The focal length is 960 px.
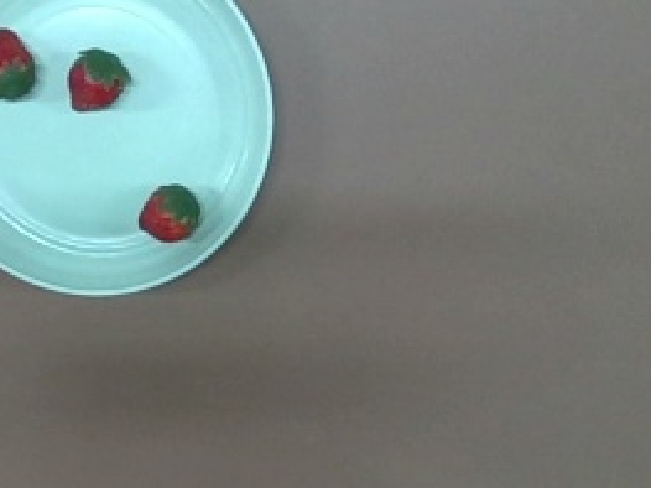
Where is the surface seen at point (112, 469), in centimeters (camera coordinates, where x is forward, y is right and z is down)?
(58.2, -13.2, 14.0)

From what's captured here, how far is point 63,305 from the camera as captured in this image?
556 mm

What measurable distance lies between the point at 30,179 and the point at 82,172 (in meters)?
0.031

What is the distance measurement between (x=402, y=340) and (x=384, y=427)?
5.5 cm

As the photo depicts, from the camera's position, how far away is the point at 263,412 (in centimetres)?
57.9

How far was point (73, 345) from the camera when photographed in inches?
22.12

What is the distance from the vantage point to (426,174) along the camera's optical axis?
1.815 ft

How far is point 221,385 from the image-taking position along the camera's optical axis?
574 millimetres

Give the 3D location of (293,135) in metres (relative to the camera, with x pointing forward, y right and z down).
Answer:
(0.542, -0.019, -0.061)

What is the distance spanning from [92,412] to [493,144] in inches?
11.09

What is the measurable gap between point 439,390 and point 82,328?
0.214 meters

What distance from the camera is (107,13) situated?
51.6 centimetres

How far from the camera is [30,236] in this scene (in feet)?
1.752

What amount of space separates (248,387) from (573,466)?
198mm

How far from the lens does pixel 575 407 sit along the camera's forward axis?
23.28 inches

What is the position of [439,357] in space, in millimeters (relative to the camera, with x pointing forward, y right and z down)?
(578, 64, 67)

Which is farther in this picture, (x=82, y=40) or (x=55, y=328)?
(x=55, y=328)

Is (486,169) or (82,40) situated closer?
(82,40)

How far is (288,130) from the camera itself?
541 mm

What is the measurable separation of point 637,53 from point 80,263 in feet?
1.066
